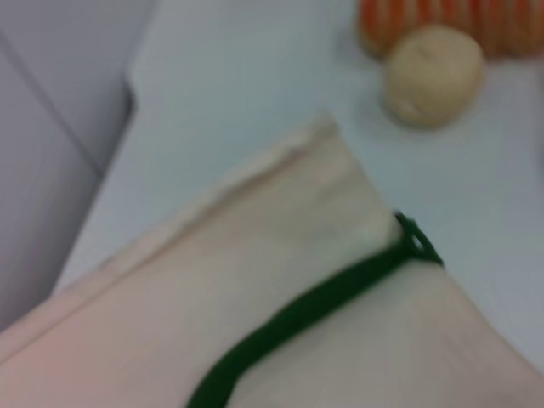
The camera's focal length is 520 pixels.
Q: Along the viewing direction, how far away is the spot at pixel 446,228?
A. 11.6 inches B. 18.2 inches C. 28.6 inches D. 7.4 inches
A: A
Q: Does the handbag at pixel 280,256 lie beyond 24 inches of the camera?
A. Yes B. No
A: B
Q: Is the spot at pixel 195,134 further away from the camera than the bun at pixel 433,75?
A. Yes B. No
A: A
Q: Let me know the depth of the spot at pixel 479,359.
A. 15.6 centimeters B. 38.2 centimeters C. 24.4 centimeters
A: C
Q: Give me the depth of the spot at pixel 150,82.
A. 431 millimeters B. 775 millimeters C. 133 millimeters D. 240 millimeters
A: A
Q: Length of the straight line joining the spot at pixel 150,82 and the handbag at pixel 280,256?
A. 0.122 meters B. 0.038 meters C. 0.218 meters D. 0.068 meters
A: C
